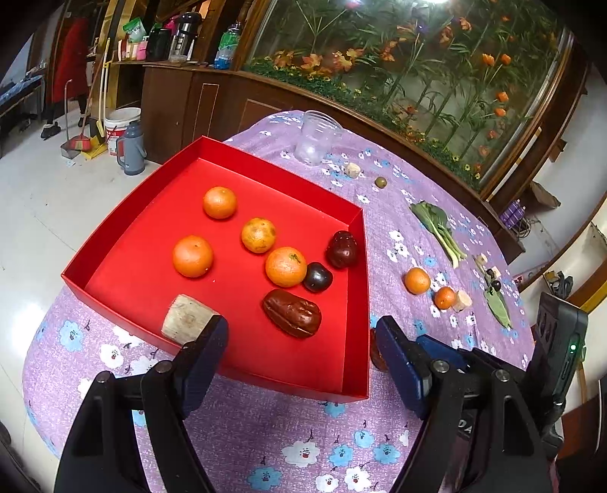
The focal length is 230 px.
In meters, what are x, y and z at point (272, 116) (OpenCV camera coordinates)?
(-0.077, -0.354, 0.518)

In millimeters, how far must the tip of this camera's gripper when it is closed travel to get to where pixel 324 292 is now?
100

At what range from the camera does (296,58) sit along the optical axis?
3.174 ft

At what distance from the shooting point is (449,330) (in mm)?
267

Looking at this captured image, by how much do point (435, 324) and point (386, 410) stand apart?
0.146m

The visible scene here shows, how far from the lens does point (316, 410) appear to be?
0.153 meters

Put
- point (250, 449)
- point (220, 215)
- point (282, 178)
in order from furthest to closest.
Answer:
point (282, 178) → point (220, 215) → point (250, 449)

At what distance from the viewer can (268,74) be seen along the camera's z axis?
1044 mm

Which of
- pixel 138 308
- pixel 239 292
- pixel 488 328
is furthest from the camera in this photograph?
pixel 488 328

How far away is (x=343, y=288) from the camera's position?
0.795ft

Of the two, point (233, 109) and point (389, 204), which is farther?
point (233, 109)

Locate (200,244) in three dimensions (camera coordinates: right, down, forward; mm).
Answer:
(-79, -8, 168)

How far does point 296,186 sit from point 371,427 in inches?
11.04

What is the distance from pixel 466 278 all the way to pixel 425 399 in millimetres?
420

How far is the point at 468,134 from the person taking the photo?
3.496ft

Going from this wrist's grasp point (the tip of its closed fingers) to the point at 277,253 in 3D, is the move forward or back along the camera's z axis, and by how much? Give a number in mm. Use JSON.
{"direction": "forward", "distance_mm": 66}

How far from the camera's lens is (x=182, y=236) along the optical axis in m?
0.195

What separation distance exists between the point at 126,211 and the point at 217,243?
0.307 feet

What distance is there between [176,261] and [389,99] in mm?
1422

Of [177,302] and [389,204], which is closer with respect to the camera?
[177,302]

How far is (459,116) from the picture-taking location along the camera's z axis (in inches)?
39.73

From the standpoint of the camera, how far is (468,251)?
1.560ft

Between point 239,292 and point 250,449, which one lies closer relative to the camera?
point 250,449

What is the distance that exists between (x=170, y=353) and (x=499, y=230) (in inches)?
72.33

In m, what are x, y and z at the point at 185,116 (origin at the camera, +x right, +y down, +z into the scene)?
(-0.714, -0.841, 1.101)

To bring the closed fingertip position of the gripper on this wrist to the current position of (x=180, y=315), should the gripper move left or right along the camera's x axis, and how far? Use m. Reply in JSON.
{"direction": "left", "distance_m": 0.073}

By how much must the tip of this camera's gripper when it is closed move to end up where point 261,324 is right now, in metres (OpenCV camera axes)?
(-0.033, 0.021, 0.049)
